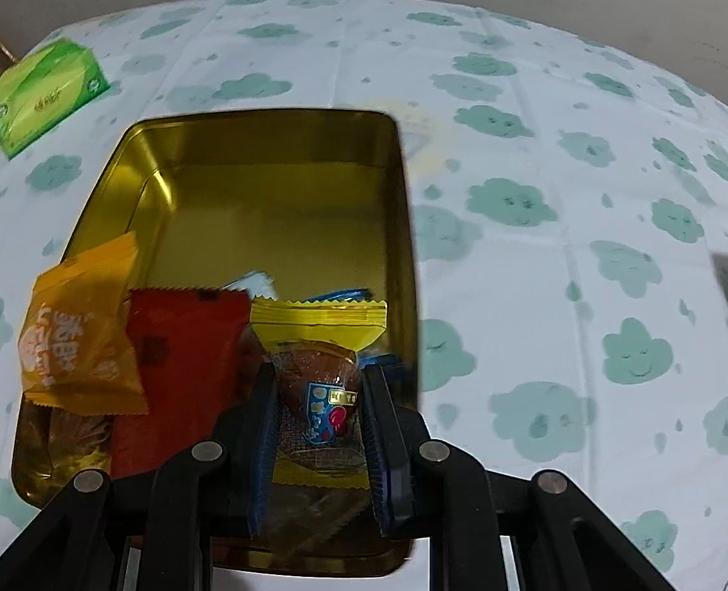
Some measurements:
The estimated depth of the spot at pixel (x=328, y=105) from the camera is 0.298 meters.
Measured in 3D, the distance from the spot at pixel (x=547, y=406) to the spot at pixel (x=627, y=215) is 0.181 meters.
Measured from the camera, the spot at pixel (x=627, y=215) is 0.266 meters away.
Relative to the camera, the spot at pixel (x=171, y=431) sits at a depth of 0.136 meters.
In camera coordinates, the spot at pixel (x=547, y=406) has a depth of 0.197 meters.
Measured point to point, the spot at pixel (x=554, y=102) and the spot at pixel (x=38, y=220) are 0.476 meters apart.
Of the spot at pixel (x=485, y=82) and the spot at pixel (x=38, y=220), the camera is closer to the spot at pixel (x=38, y=220).
